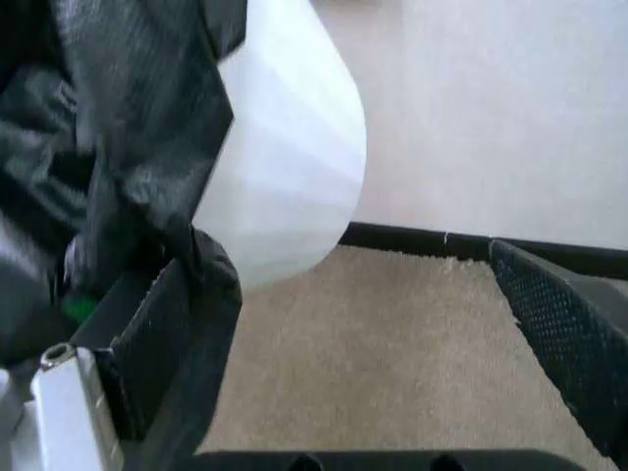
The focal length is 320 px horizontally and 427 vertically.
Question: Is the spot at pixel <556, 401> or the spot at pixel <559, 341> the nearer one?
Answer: The spot at pixel <559, 341>.

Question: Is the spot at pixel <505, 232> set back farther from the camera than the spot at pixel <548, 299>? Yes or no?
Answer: Yes.

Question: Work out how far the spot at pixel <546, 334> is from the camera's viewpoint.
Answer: Roughly 0.090 metres.

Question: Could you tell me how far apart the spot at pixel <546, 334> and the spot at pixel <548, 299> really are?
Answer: Roughly 0.008 metres.

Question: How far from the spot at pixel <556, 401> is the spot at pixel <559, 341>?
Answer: Roughly 0.533 metres.

